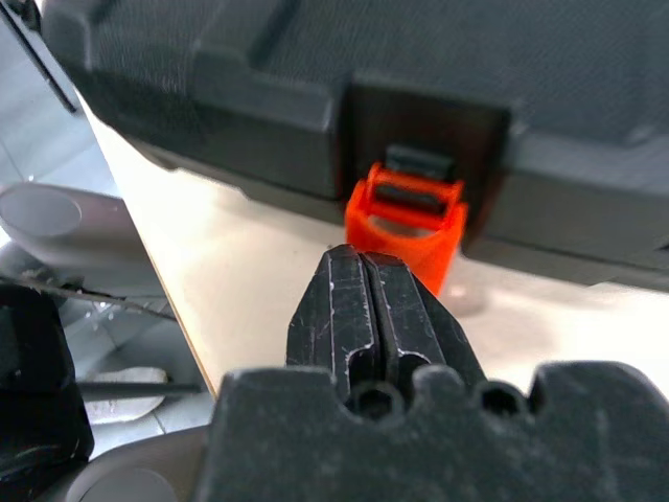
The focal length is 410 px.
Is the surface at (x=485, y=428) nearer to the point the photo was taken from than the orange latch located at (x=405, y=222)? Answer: yes
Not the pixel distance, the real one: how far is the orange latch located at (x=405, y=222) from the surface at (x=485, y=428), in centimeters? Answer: 5.6 cm
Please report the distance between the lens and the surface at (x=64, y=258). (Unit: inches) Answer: 12.7 in
